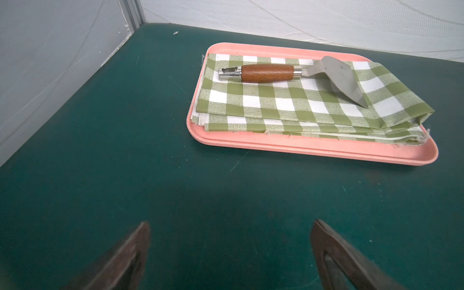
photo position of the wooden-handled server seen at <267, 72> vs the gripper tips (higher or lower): Higher
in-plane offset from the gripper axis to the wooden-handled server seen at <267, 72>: 5.4 cm right / 6.5 cm up
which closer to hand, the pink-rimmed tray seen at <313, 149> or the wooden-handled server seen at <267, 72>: The pink-rimmed tray
